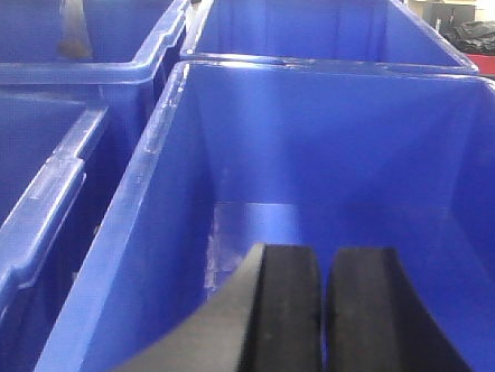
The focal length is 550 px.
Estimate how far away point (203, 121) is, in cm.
61.1
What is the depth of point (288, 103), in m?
0.614
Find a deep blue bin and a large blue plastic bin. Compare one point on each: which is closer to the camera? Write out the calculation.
Deep blue bin: pixel (30, 146), depth ≈ 48.2 cm
Large blue plastic bin: pixel (244, 22), depth ≈ 102.2 cm
Depths: 48.2 < 102.2
Answer: deep blue bin
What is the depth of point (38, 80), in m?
0.470
